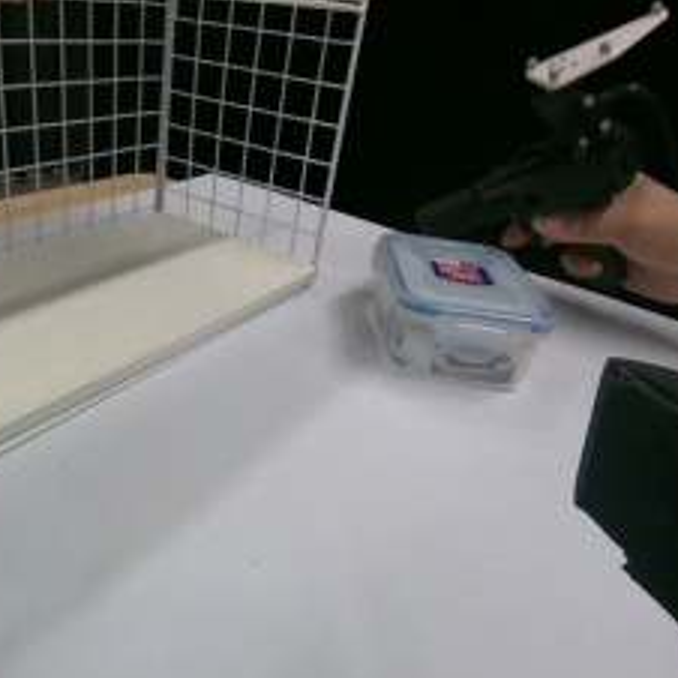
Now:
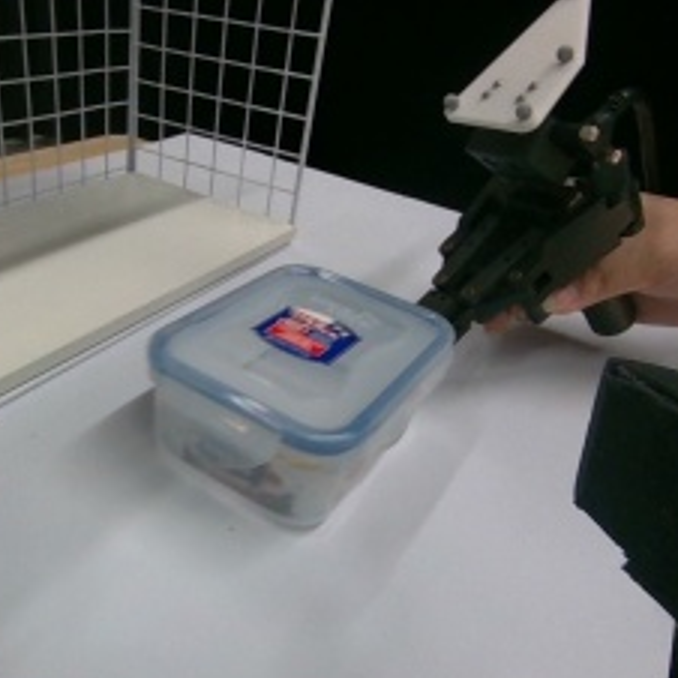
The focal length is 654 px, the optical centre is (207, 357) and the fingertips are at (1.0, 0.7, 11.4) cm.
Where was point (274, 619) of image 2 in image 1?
[292, 637]
